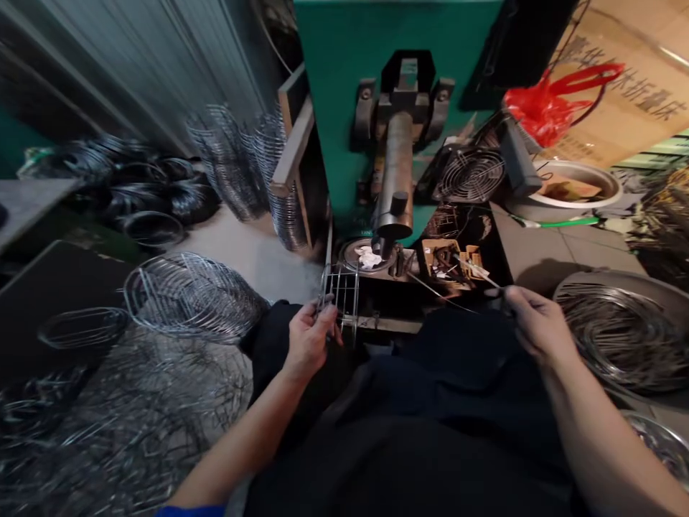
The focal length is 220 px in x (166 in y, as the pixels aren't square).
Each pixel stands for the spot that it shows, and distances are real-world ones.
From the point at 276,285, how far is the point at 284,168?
30.49 inches

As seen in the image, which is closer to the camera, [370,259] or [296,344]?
[296,344]

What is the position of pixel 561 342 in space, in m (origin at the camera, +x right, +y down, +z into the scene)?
(0.272, 0.140, 0.275)

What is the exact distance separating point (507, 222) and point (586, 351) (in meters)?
0.537

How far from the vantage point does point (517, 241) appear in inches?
29.78

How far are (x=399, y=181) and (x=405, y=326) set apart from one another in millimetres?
719

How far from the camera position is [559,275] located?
690 mm

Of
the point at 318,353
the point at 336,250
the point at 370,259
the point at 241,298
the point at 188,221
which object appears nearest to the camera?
the point at 318,353

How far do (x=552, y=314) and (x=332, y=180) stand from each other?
2.003ft

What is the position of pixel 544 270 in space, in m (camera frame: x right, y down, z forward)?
(0.625, 0.048, 0.686)

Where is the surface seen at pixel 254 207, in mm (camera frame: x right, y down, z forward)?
(-483, -362, 1220)

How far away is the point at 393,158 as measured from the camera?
30.8 cm

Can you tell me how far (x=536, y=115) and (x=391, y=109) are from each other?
30.9cm

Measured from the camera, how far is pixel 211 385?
0.862 m

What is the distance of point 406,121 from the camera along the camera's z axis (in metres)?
0.351

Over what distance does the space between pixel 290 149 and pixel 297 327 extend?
39.6 cm

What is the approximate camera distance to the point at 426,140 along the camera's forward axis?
0.420m

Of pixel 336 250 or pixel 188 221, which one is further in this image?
pixel 188 221

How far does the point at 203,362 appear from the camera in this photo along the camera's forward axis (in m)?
0.893

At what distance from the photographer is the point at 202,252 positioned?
118.8cm

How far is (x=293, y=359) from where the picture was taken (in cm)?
30.4

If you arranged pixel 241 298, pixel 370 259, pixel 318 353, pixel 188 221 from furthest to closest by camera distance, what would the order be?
pixel 188 221, pixel 370 259, pixel 241 298, pixel 318 353
